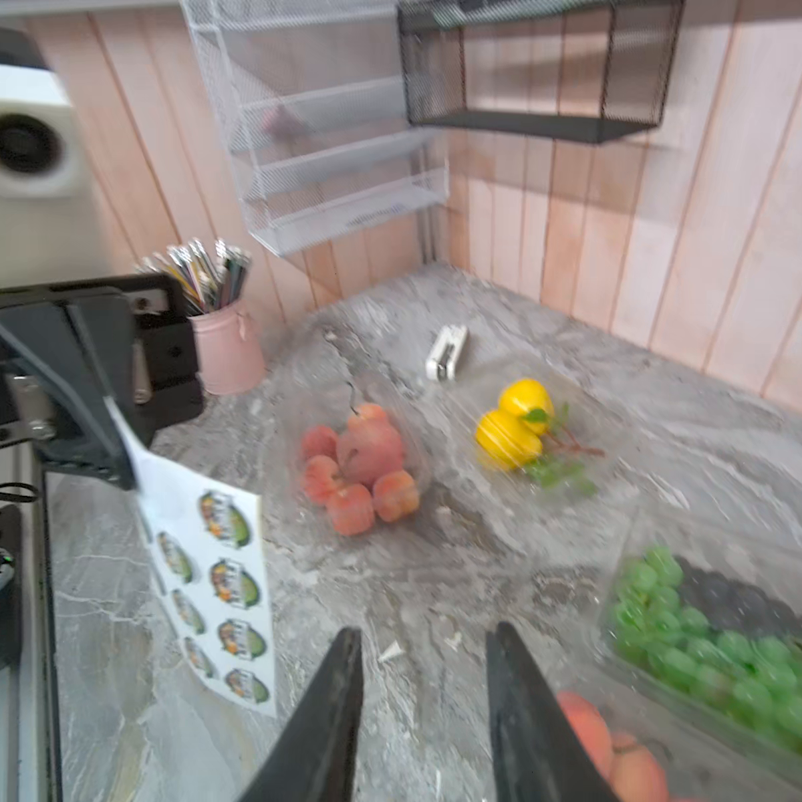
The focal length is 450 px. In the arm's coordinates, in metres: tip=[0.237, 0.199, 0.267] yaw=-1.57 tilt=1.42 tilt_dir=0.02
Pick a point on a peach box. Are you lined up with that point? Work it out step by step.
Peach box: at (359, 472)
Spot straight below the gripper: below the image
Offset right in the image ≈ -0.093 m
Offset up in the image ≈ 0.268 m
Image right, in the arm's axes = (cos(yaw), sin(yaw)) = (cos(-1.57), sin(-1.57)) = (0.001, -1.000)
Image up, in the arm's axes = (-sin(yaw), cos(yaw)) = (1.000, 0.001)
Move = offset right * image right + offset up * image up = -0.093 * (0.001, -1.000) + 0.268 * (1.000, 0.001) = (0.268, 0.093) m
Goal = tip + move = (0.237, 0.199) + (0.268, 0.093) = (0.505, 0.292) m
Distance to move = sqrt(0.268^2 + 0.093^2) = 0.284 m
Lined up (within 0.02 m)? 0.284 >= 0.02, so no
